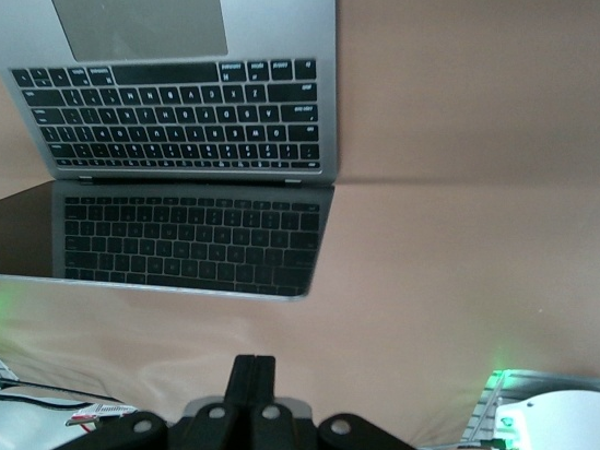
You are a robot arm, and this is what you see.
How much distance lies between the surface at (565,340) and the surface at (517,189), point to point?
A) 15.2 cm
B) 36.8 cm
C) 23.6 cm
C
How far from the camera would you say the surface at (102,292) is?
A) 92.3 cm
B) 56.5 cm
B
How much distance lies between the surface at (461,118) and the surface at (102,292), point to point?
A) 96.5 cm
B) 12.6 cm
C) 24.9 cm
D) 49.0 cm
D
